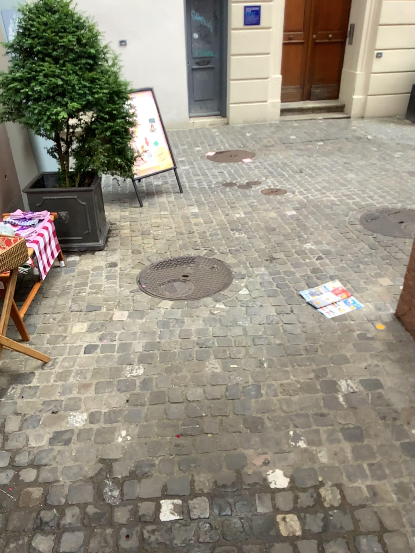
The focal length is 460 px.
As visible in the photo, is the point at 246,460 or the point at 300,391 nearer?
the point at 246,460

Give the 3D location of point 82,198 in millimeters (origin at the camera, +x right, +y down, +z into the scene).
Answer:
(-1010, -582, 3713)

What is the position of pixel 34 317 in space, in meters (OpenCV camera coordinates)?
(-1.12, 0.31, 2.98)

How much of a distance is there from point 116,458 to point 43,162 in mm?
3432

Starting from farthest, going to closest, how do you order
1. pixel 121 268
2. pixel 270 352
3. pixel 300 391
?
pixel 121 268
pixel 270 352
pixel 300 391

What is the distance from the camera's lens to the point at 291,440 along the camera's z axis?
6.80 ft

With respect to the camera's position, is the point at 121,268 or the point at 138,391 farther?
the point at 121,268

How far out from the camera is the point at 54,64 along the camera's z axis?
329 cm

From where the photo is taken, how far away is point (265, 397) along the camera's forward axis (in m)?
2.31

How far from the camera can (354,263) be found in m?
3.51

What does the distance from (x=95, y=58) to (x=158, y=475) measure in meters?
2.98

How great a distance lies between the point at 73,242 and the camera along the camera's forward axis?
381 centimetres

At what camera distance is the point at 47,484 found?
6.26ft

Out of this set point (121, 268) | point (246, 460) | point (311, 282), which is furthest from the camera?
point (121, 268)

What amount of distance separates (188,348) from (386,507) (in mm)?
1286

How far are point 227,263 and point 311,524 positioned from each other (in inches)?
84.0

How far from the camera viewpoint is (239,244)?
391 cm

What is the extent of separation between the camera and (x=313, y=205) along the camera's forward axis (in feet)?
15.3

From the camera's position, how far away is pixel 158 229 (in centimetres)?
427

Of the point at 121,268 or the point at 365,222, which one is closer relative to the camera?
the point at 121,268

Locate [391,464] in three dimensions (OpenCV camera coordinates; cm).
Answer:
(78, 82, 195)

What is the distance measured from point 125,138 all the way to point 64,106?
0.54m

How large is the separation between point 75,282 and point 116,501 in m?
1.85
